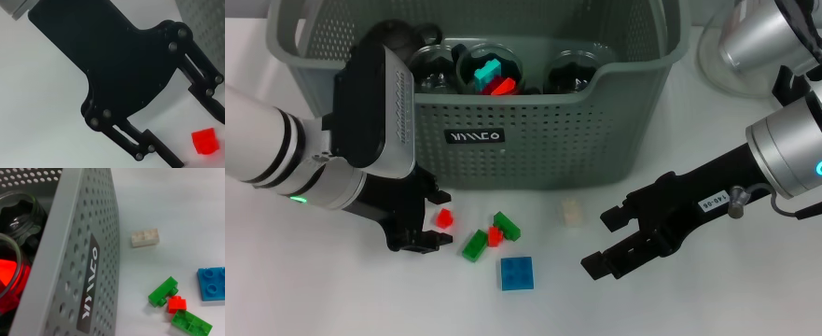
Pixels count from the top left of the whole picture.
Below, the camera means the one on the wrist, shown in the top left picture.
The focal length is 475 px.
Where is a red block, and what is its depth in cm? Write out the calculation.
Position in the image: (204, 140)
Edges: (202, 129), (208, 154)
Size in the image = sqrt((208 - 202)**2 + (154 - 129)**2) = 26 px
Real size ~ 1.8 cm
Depth = focal length * real size / size in the image = 475 * 1.8 / 26 = 32.9 cm
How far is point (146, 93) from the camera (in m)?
0.29
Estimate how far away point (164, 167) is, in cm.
34.9
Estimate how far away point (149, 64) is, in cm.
27.9
